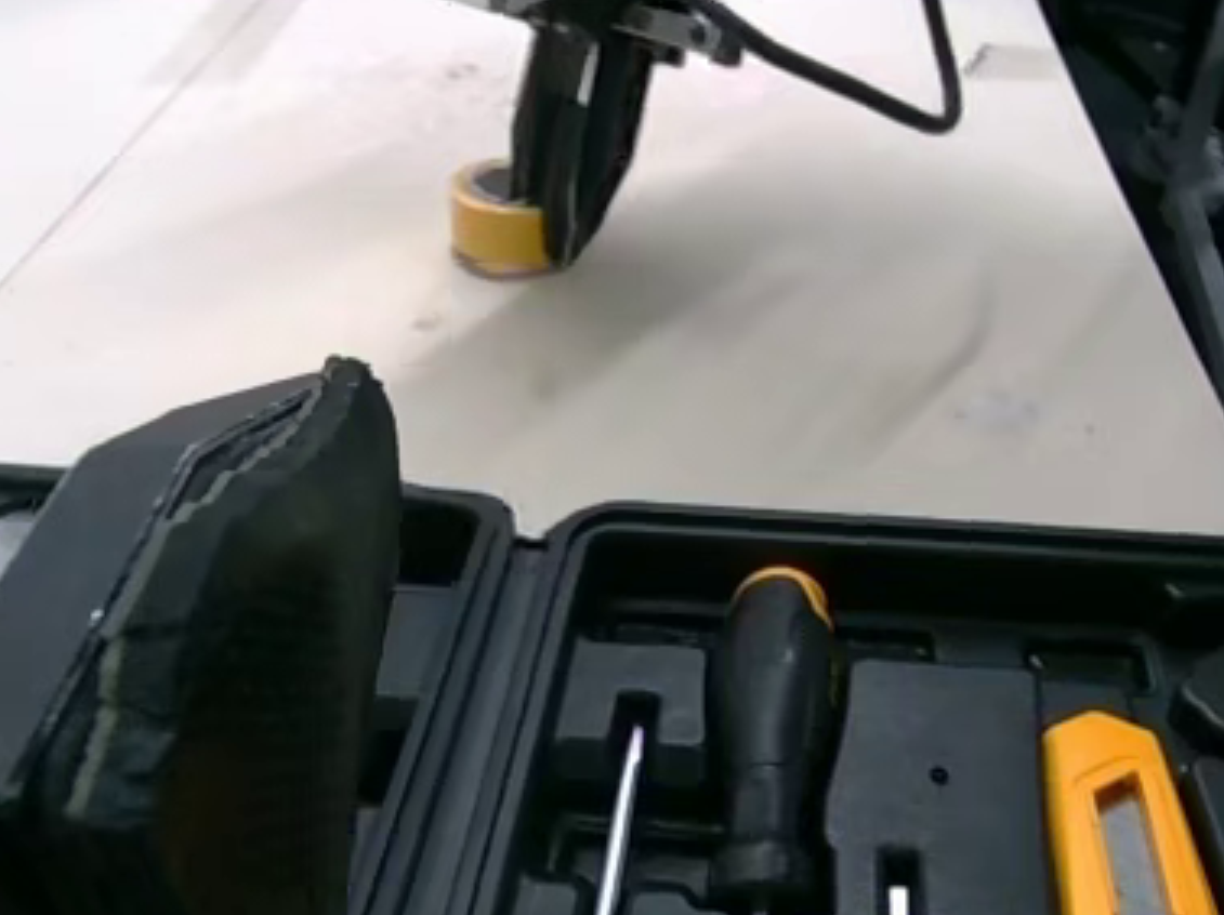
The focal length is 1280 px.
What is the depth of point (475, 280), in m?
0.44
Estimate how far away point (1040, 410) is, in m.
0.39
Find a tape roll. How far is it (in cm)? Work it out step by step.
Position in the image: (498, 238)
Opposite edges: (481, 162), (506, 276)
Span in the image = √((506 − 481)² + (276 − 162)²) = 117 px
True span ≈ 4.1 cm
Distance from the camera = focal length × true span / span in the image = 1280 × 4.1 / 117 = 44.9 cm
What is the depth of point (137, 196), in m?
0.49
